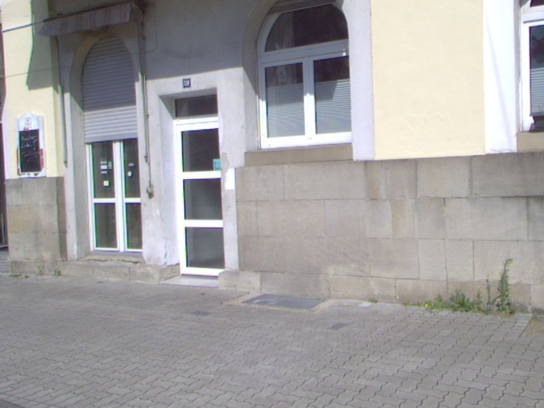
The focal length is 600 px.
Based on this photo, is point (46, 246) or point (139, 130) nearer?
point (139, 130)

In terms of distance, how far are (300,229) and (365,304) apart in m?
1.15

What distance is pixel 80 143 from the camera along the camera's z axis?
9506mm

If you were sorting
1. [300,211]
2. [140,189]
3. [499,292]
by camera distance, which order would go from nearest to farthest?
[499,292]
[300,211]
[140,189]

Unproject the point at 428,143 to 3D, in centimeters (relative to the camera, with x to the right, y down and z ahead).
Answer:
(166, -62, 624)

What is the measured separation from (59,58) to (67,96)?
550mm

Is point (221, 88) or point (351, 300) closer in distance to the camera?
point (351, 300)

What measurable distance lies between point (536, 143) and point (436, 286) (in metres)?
1.71

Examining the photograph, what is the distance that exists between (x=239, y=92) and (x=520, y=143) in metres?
3.48

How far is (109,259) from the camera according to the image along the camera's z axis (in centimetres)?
919

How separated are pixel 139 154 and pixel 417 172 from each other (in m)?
4.08

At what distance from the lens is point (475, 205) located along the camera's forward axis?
591cm

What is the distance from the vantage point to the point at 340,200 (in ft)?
22.1

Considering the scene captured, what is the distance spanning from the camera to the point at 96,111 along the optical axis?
941 cm

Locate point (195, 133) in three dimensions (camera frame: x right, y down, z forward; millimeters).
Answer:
(-1132, -1014, 9108)

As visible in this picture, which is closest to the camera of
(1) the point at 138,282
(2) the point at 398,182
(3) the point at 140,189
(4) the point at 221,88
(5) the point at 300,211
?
(2) the point at 398,182

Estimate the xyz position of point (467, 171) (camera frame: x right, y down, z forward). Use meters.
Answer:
(1.97, -0.32, 5.94)

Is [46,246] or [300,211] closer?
[300,211]

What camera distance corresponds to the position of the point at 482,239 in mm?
5890

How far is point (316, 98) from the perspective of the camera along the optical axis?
749 cm

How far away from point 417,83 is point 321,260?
2193 millimetres

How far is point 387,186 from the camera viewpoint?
6.40m

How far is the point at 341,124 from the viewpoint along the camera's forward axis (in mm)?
7323
